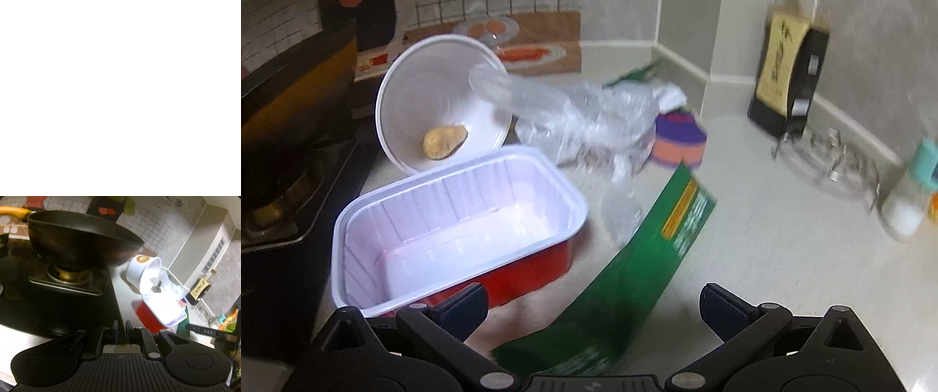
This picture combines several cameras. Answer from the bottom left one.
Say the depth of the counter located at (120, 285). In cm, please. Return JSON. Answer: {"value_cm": 39.6}
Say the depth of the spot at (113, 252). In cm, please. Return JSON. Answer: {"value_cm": 19.4}
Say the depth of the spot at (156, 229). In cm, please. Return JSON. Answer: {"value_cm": 54.0}
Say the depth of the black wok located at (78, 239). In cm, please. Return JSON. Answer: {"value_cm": 15.1}
